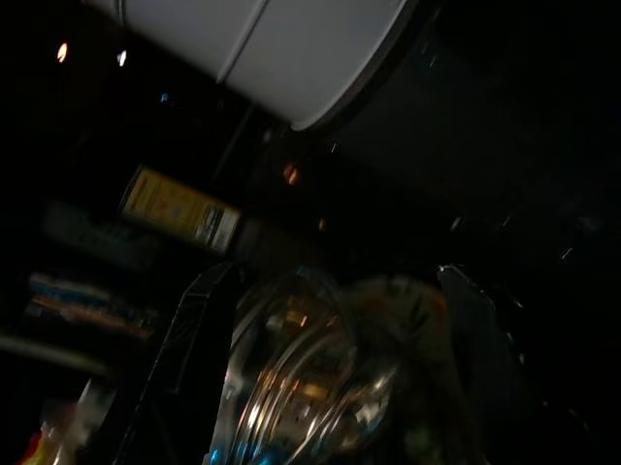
[request] I want to know how far pixel <456, 320> is from the camera. Answer in a sentence.
[reply] It's about 9.8 centimetres away.
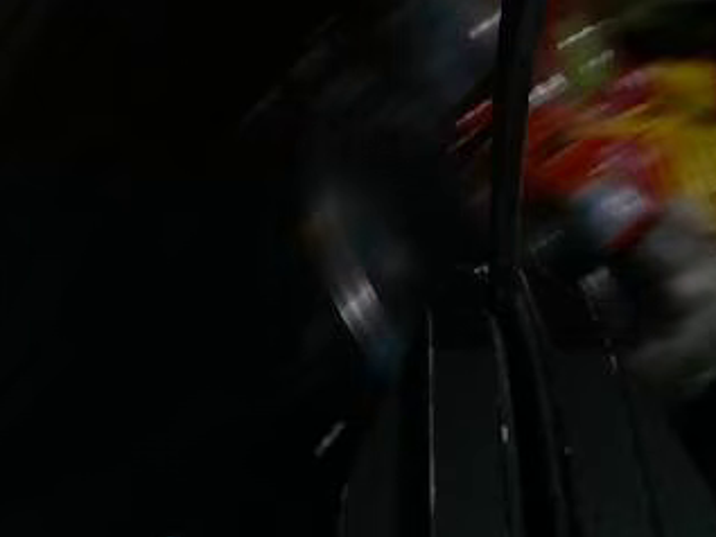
[request] I want to know how far pixel <595, 400> is from the camera. Answer in a sentence.
[reply] It's about 8.2 centimetres away.
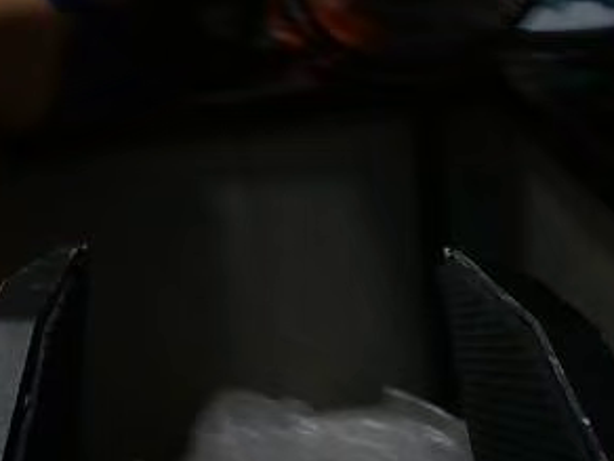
[request] I want to know how far pixel <364, 443> is from the camera. Answer in a sentence.
[reply] It's about 99.6 centimetres away.
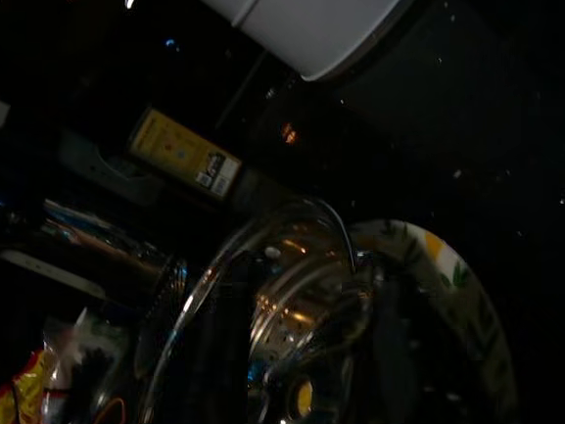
[request] I want to know how far pixel <44, 360> is from the camera. Answer in a sentence.
[reply] It's about 56.5 centimetres away.
